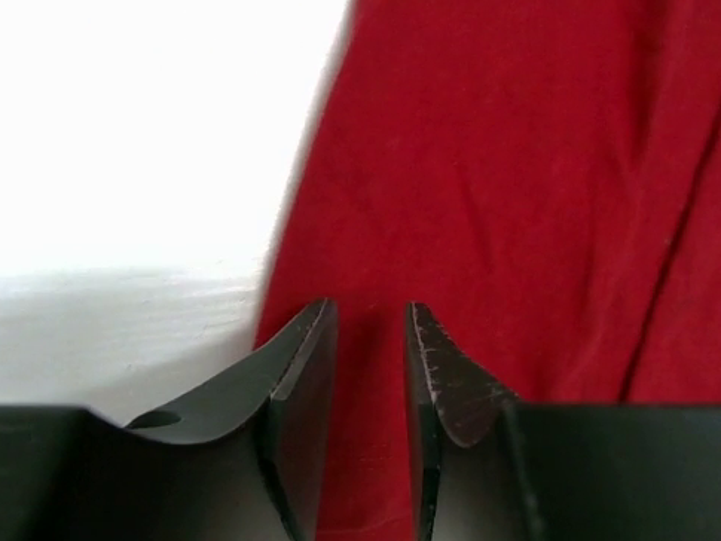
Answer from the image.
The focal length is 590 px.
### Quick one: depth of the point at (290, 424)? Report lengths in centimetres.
9.6 cm

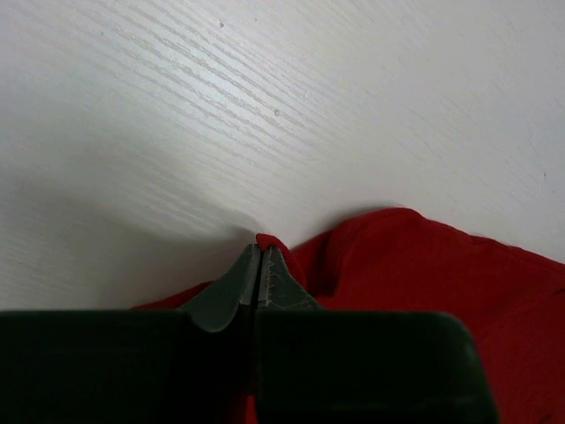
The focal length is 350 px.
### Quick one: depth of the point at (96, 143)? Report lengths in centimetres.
13.1 cm

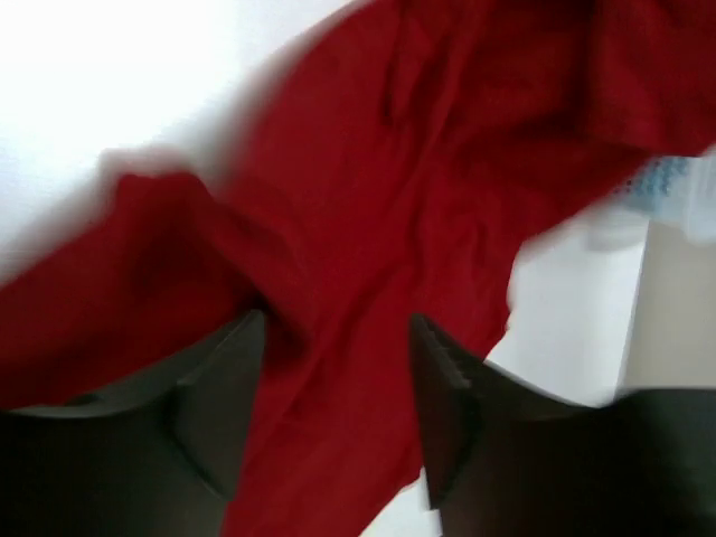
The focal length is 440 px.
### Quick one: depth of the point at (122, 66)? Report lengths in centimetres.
19.2 cm

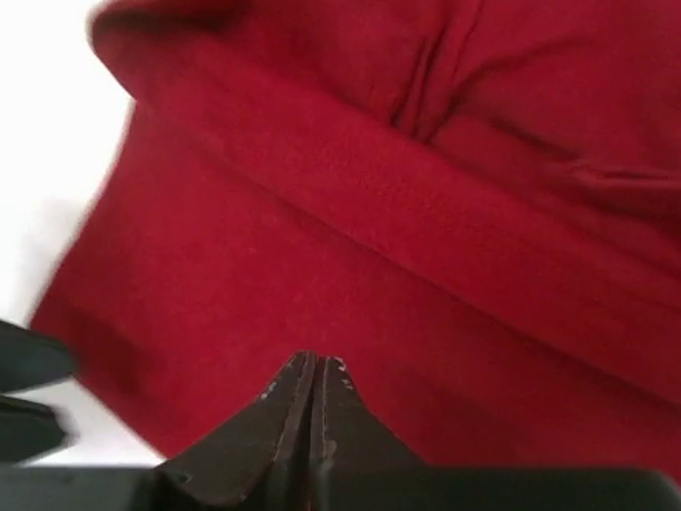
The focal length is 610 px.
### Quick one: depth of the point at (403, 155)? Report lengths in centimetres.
20.6 cm

